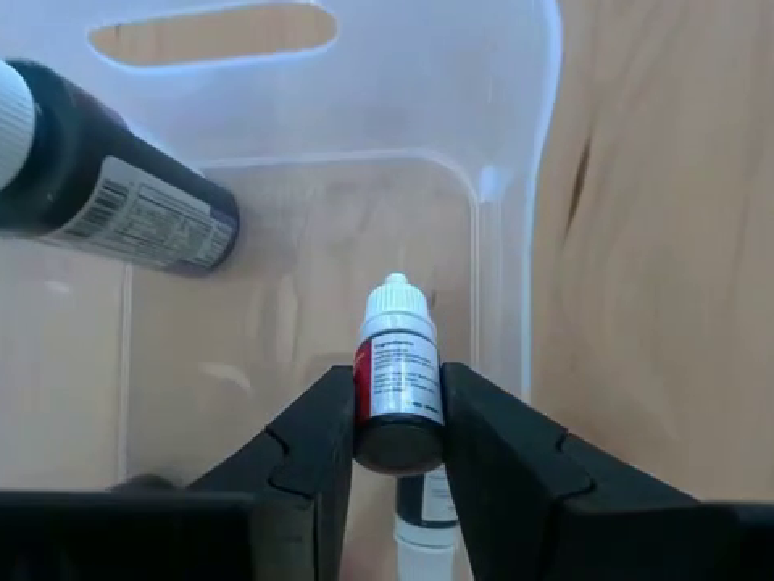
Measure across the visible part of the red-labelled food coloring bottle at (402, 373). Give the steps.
True size ≈ 1.6 cm
Endpoints: (355, 375), (437, 373)
Size in the image = √((437 − 355)² + (375 − 373)²) = 82 px
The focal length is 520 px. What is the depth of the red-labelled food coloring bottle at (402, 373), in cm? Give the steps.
Distance from the camera = focal length × true size / size in the image = 520 × 1.6 / 82 = 10.1 cm
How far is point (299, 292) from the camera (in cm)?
17.1
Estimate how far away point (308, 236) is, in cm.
17.2
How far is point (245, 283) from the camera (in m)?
0.176
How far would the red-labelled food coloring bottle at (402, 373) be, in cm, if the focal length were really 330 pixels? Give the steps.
Distance from the camera = focal length × true size / size in the image = 330 × 1.6 / 82 = 6.4 cm
